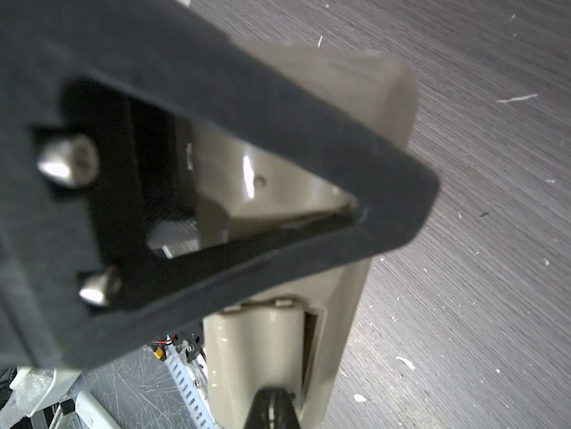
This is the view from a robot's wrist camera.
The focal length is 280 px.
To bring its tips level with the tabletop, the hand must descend 200 mm.
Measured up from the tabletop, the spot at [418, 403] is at 0 mm.
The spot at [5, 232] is 265 mm above the tabletop.
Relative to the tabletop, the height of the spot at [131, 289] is 246 mm.
